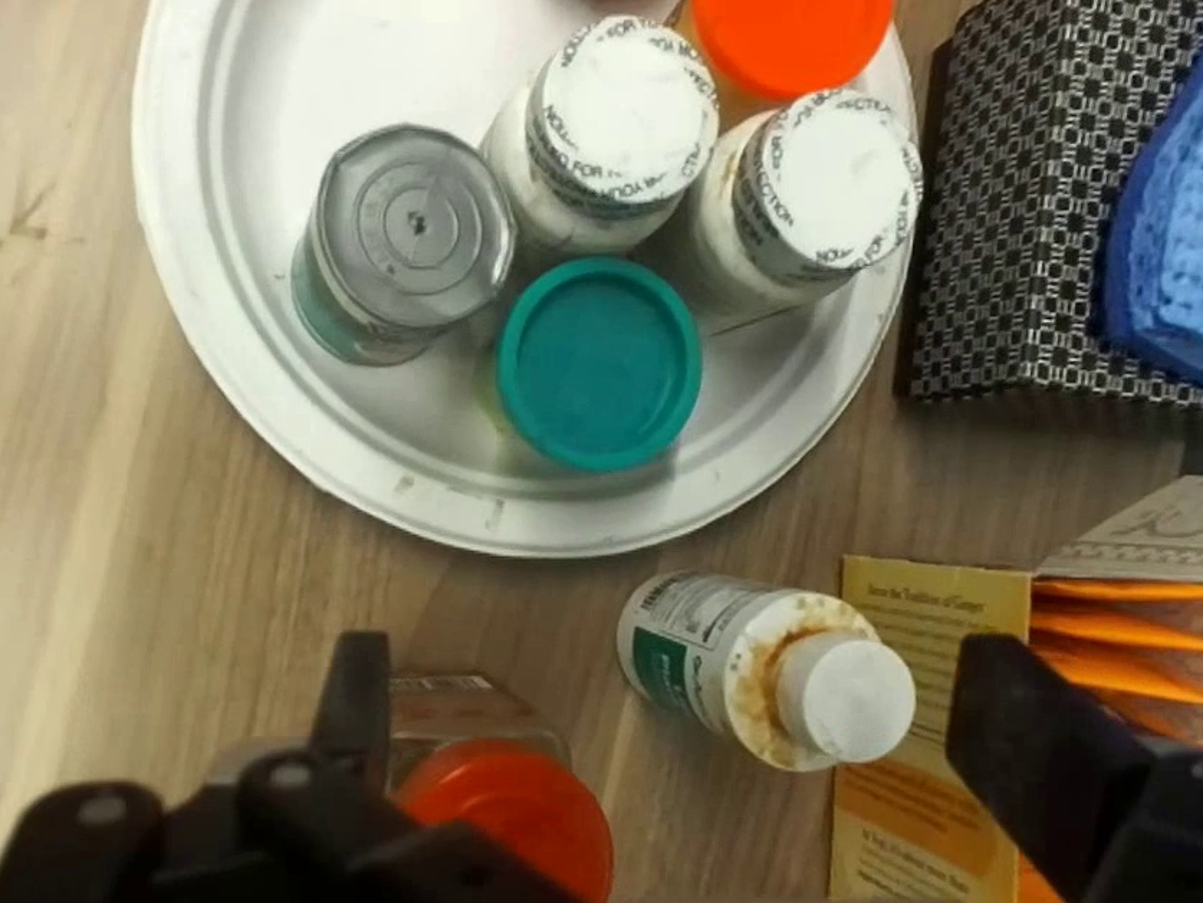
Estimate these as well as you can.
The camera depth at the small white-capped bottle is 0.24 metres.
Measured point to point, the plate at (243, 347) and the small white-capped bottle at (746, 667) are 0.15 metres apart.
To grasp the small white-capped bottle, the gripper must open about 0.04 metres.
